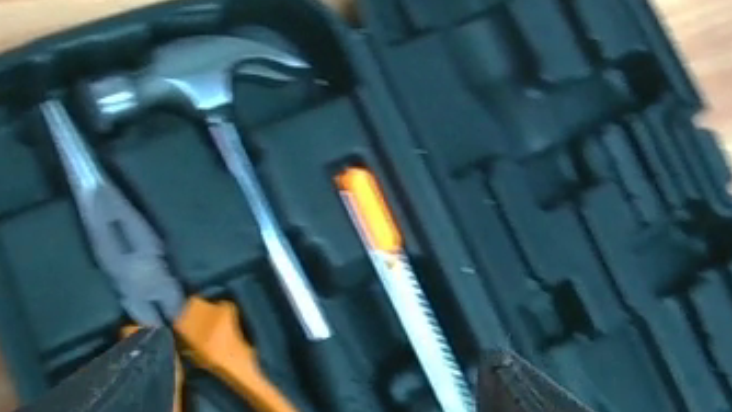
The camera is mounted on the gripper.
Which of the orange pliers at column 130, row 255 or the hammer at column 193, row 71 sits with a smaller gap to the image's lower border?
The orange pliers.

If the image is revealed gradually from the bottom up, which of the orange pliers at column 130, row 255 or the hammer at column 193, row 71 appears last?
The hammer.

